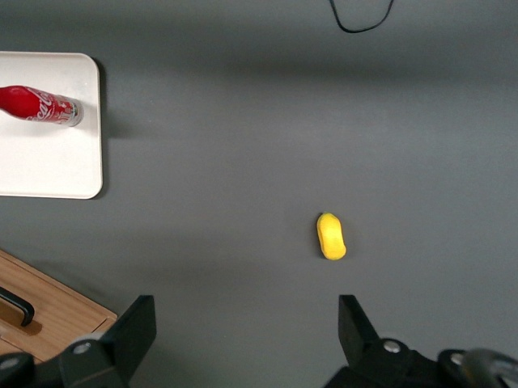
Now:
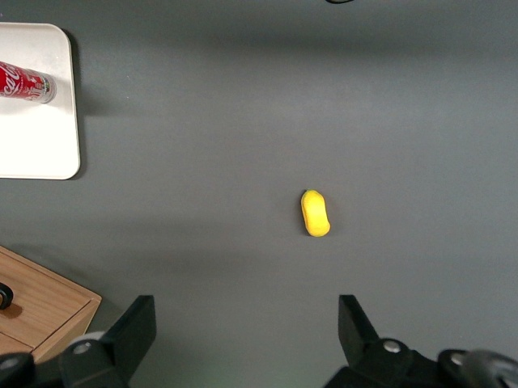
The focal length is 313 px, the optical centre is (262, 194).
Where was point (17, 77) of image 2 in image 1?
[49, 103]
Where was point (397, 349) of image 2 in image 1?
on the gripper
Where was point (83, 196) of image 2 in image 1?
[104, 215]
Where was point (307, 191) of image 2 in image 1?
[324, 214]
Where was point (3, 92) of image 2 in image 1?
[36, 117]
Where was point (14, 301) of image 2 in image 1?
[34, 318]
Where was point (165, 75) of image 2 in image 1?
[186, 100]
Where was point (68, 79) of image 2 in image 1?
[95, 104]
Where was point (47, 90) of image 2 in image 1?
[75, 114]
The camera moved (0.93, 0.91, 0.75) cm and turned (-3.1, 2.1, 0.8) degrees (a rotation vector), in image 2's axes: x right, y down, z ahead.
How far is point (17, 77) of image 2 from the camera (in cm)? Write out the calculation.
Same point in image 1: (49, 103)
Lens distortion: small
With the camera's turn undone = (49, 103) rotated by (3.1, -2.1, -0.8) degrees = (26, 85)
Parallax in x = 26 - 17 = 9 px, too small to triangulate
Depth ~ 47.1 cm
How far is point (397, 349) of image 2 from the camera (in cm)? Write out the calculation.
Same point in image 1: it moves with the camera, so can't triangulate
Depth ~ 9.2 cm
